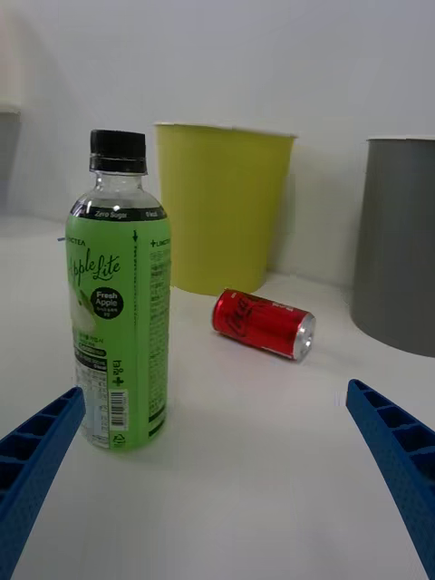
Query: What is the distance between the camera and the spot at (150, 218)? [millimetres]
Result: 204 mm.
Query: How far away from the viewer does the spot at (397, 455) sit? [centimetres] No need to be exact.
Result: 11 cm.
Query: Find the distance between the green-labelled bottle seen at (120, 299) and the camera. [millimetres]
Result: 211 mm.
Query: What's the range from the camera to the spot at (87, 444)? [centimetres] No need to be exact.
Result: 26 cm.
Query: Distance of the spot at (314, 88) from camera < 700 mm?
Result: Yes.
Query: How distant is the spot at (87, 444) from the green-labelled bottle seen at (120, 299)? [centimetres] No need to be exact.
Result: 12 cm.
